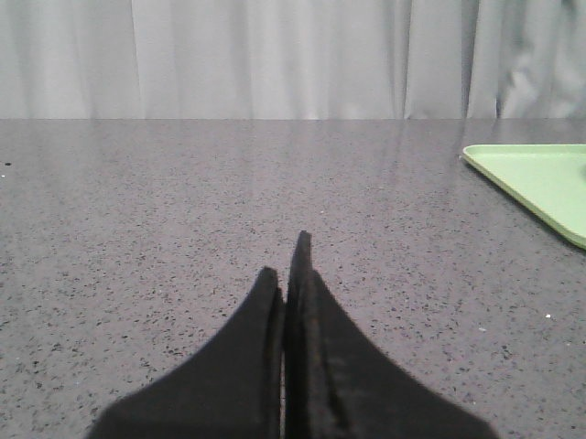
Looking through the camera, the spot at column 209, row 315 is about 0.262 m away.
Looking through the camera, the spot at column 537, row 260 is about 0.326 m away.
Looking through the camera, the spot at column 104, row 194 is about 0.438 m away.
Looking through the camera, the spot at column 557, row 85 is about 0.772 m away.
